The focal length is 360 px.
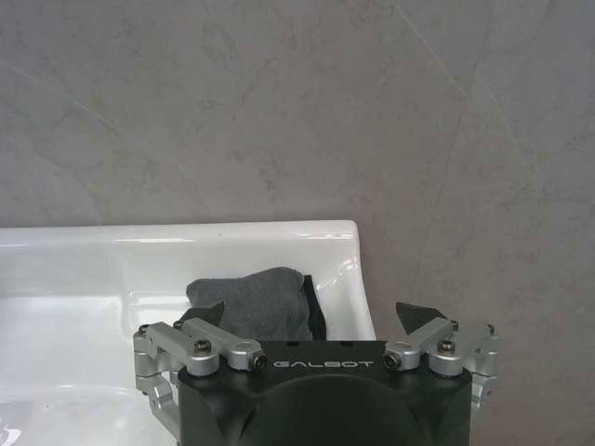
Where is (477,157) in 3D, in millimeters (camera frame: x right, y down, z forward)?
(164, -60, 316)

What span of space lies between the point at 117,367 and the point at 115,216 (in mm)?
133

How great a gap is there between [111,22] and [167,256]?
0.616ft

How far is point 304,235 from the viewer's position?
0.334 meters

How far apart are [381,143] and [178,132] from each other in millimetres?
167

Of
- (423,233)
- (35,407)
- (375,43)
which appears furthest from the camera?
(423,233)

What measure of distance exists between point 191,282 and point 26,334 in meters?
0.156

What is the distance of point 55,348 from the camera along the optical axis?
1.032ft

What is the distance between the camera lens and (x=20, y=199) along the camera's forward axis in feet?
1.026

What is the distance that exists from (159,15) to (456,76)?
0.215 meters

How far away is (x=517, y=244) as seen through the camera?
38.6cm

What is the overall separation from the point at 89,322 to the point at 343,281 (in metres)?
0.239

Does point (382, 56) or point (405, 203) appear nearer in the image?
point (382, 56)

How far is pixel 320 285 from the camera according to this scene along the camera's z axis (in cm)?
32.5

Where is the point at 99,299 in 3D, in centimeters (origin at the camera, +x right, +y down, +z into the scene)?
(-18.8, 7.3, 35.0)

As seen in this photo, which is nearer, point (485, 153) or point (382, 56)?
point (382, 56)

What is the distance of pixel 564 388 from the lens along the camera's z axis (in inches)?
23.91

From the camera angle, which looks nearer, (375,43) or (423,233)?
(375,43)

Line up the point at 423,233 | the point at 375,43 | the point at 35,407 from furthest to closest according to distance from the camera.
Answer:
the point at 423,233, the point at 35,407, the point at 375,43

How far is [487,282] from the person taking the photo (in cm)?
42.2

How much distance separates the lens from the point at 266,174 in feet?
1.033

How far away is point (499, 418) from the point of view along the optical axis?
66.7 cm

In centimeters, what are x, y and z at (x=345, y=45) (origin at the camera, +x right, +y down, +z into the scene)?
(3.7, -12.7, 25.2)
